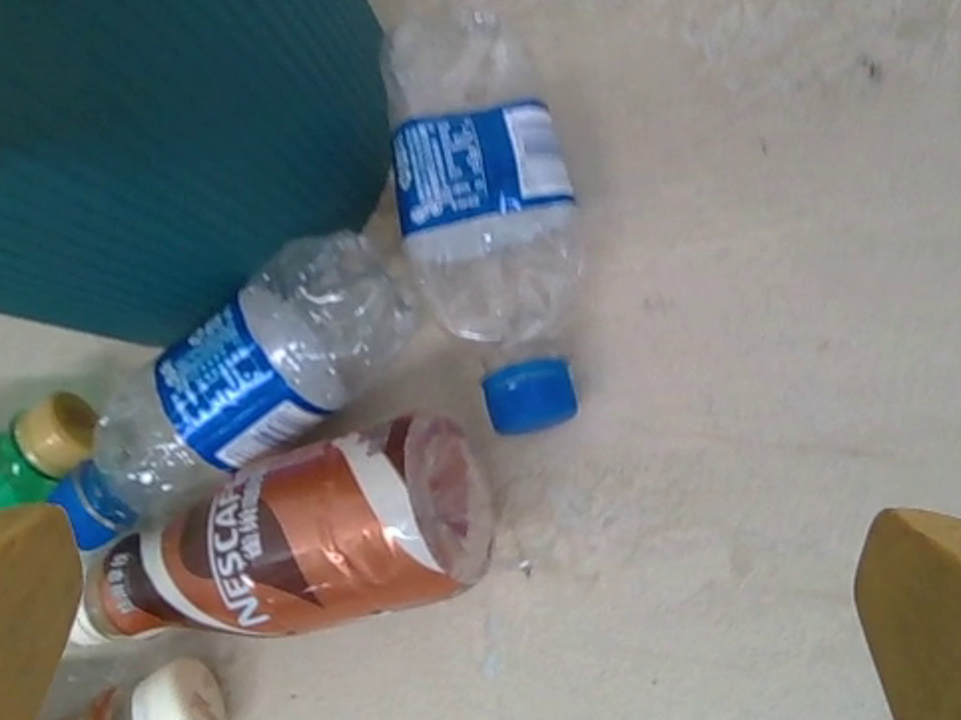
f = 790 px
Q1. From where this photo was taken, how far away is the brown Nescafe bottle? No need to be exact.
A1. Close to 233 mm.

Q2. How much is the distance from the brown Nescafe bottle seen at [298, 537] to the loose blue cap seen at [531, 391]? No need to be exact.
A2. roughly 86 mm

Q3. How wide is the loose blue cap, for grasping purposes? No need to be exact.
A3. Approximately 30 mm.

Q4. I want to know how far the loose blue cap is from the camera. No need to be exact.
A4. 259 mm from the camera.

